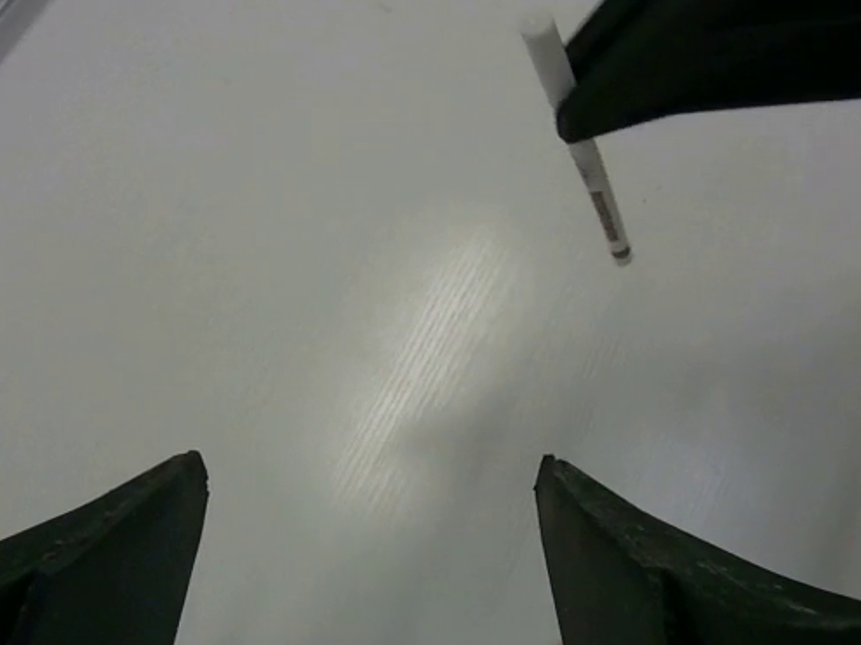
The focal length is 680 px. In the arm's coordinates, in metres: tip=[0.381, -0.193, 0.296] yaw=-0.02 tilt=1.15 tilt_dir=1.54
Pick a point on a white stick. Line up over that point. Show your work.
White stick: pixel (540, 28)
Where the gripper would land: (379, 543)
Error right in the picture ≈ 0.037 m
Error up in the picture ≈ 0.095 m
Picture right, in the arm's axes = (cos(yaw), sin(yaw)) = (cos(-0.02), sin(-0.02)) = (1.000, -0.020)
Picture up, in the arm's axes = (-sin(yaw), cos(yaw)) = (0.020, 1.000)
Move = error right × picture right + error up × picture up = 0.037 × (1.000, -0.020) + 0.095 × (0.020, 1.000) = (0.039, 0.094) m
Goal = tip + move = (0.381, -0.193) + (0.039, 0.094) = (0.420, -0.099) m
Distance to move = √(0.039² + 0.094²) = 0.102 m
Lined up before moving (within 0.02 m)? 0.102 ≥ 0.02, so no
